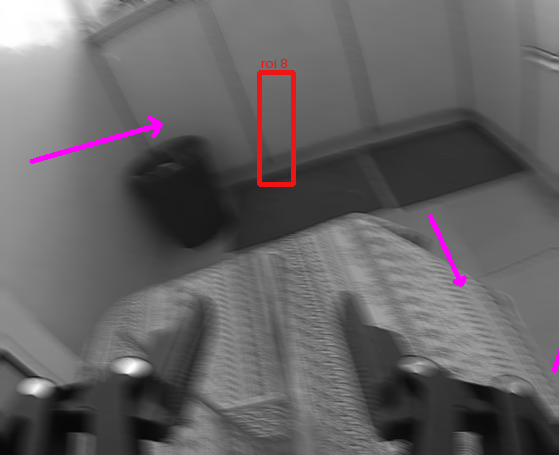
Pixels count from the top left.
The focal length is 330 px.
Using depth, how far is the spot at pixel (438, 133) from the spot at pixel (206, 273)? 103.6 centimetres.
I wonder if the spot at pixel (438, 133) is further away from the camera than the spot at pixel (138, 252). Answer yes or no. Yes.
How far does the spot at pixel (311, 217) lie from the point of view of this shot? 102.5 centimetres.
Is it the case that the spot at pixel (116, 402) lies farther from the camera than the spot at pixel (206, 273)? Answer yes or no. No.
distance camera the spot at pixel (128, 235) 92.7 centimetres.
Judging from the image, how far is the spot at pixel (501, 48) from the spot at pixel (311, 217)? 80.0 centimetres.
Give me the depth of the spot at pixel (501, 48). 70.4 centimetres.
